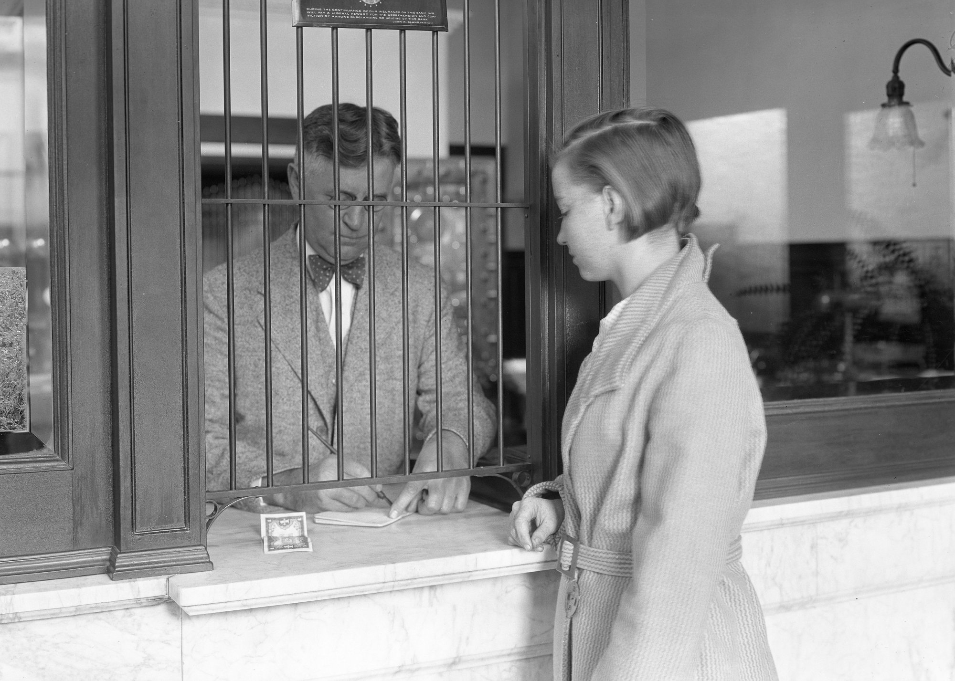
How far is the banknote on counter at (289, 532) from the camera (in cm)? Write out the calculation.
Edge pixels: (261, 533), (307, 533)
Actual size: about 8.2 cm
Size in the image = 307 - 261 = 46 px
Focal length: about 970 px
Depth = focal length * actual size / size in the image = 970 * 8.2 / 46 = 172.9 cm
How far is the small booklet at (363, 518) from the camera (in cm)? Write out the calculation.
Edge pixels: (314, 514), (411, 514)
Actual size: about 19.0 cm
Size in the image = 411 - 314 = 97 px
Depth = focal length * actual size / size in the image = 970 * 19.0 / 97 = 190.0 cm
